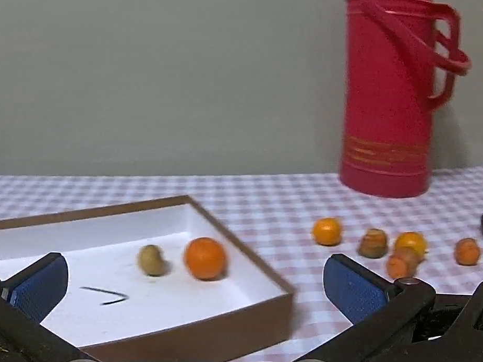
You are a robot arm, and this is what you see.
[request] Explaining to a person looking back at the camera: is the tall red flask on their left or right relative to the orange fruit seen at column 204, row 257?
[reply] Left.
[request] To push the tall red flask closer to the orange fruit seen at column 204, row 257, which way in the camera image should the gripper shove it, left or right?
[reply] Left.
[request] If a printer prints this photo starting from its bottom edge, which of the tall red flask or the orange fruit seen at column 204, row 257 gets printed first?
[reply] The orange fruit.
